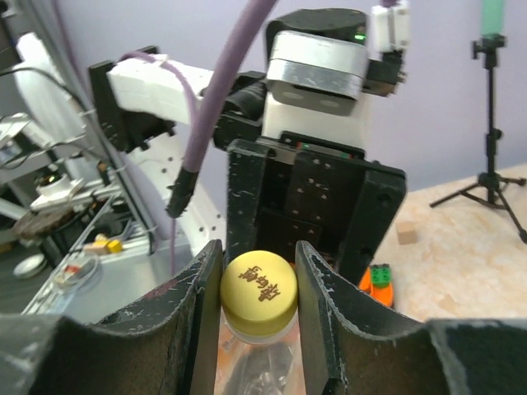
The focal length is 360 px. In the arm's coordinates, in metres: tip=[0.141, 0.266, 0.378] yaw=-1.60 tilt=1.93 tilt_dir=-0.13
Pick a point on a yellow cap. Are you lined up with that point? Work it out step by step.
Yellow cap: pixel (259, 280)
Going straight down, the gripper lands: below the image
Error right in the image ~ 0.000 m
Error up in the image ~ -0.023 m (measured parallel to the ground, though from here the point appears above the landing spot)
Image right, in the arm's axes = (cos(yaw), sin(yaw)) = (cos(-1.60), sin(-1.60)) = (-0.029, -1.000)
Image up, in the arm's axes = (-sin(yaw), cos(yaw)) = (1.000, -0.029)
Move = error right * image right + error up * image up = 0.000 * (-0.029, -1.000) + (-0.023) * (1.000, -0.029) = (-0.023, 0.001) m
Target = tip + move = (0.141, 0.266) + (-0.023, 0.001) = (0.118, 0.267) m
Distance to move = sqrt((-0.023)**2 + 0.001**2) = 0.023 m
Lined up (within 0.02 m)? 0.023 >= 0.02, so no
